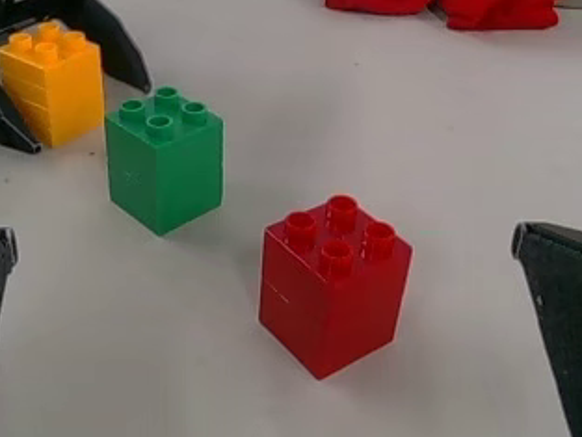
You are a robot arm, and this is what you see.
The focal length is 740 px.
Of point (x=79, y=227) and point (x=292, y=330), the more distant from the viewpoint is point (x=79, y=227).
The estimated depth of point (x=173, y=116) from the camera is 262 millimeters.
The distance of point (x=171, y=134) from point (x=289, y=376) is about 92 millimeters.
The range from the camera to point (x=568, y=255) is 93 millimeters.
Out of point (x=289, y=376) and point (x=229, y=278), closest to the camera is point (x=289, y=376).
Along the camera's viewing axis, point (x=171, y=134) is 250 millimeters out.
